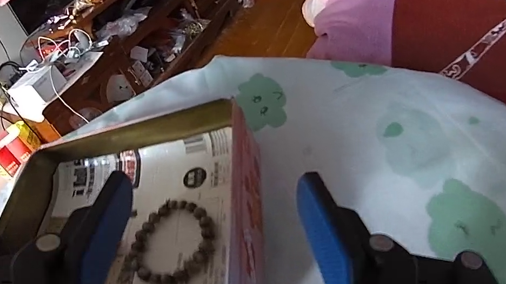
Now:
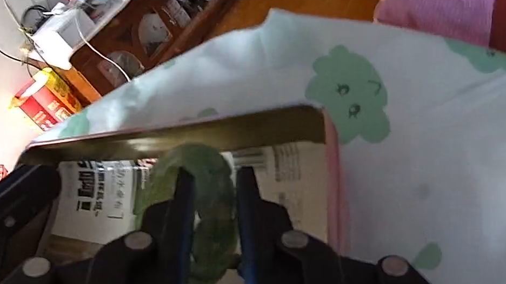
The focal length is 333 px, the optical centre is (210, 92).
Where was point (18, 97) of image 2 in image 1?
out of view
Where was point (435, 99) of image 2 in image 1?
[318, 97]
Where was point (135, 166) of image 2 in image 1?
[117, 158]
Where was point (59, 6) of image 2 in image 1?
[33, 63]
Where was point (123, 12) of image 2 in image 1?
[92, 70]
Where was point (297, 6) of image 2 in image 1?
hidden
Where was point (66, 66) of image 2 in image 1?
[39, 119]
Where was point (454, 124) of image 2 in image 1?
[330, 110]
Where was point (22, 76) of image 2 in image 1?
out of view
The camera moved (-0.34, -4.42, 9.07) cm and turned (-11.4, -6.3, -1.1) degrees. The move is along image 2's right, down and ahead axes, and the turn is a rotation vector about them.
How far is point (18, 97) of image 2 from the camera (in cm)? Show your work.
Match in image 1: out of view, so can't triangulate
Depth ≈ 121.7 cm
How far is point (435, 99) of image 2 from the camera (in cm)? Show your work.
Match in image 1: (318, 97)
Lens distortion: too large to triangulate
Depth ≈ 13.6 cm
